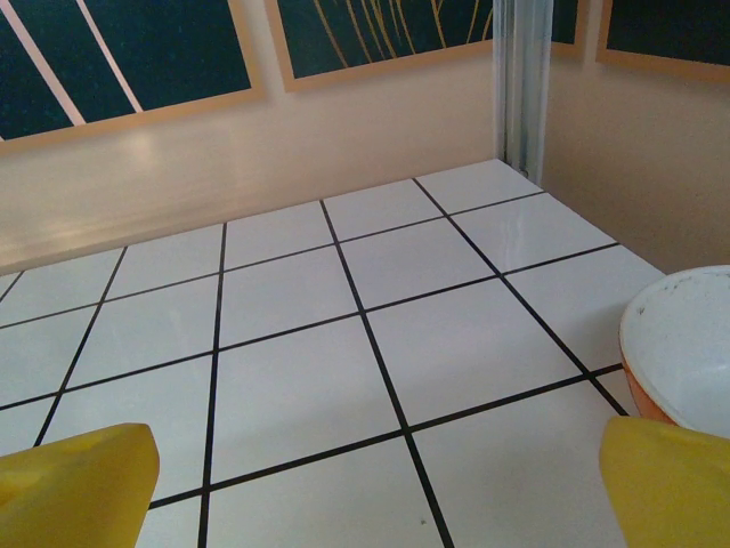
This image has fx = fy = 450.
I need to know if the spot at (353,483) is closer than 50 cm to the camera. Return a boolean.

True

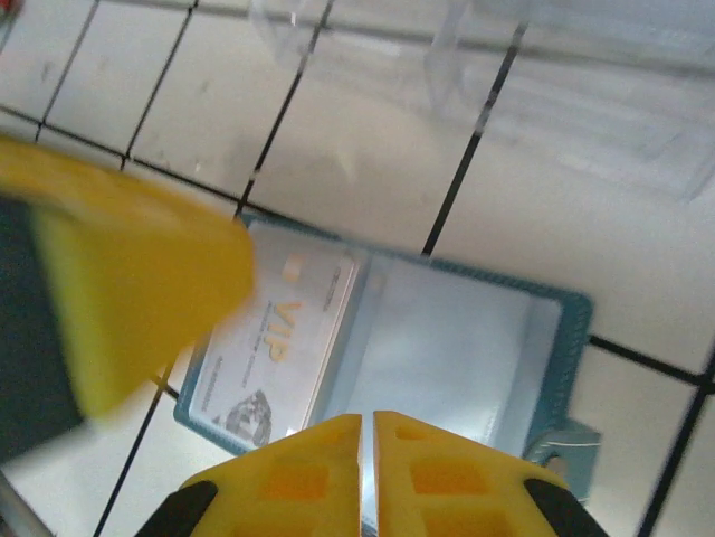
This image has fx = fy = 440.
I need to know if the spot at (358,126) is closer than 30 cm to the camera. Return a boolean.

True

